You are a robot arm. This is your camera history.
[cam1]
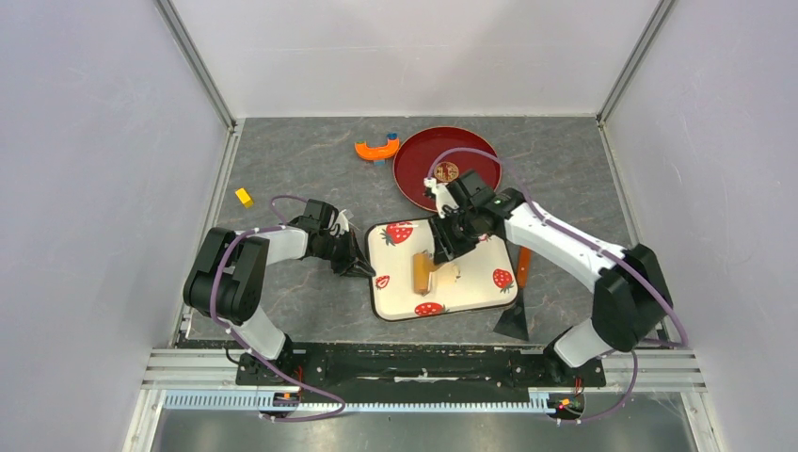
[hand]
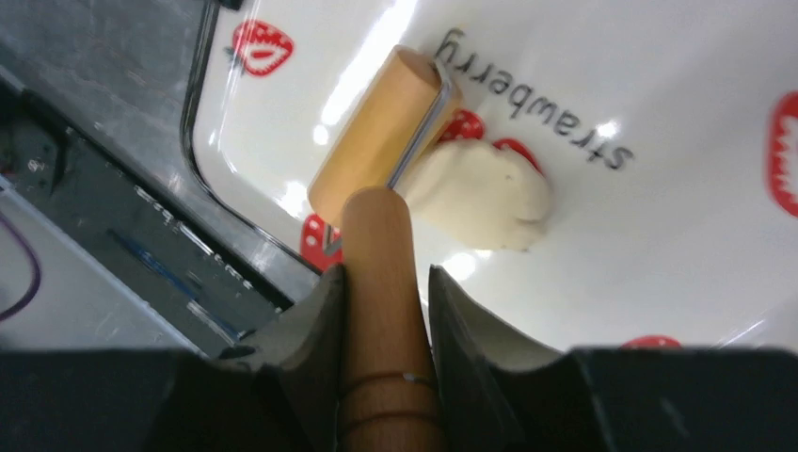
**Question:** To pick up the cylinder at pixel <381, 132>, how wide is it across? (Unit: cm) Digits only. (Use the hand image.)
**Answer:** 2.9

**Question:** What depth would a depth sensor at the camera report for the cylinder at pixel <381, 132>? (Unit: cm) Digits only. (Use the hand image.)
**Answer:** 18.1

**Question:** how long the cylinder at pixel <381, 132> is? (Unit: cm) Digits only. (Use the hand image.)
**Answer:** 9.5

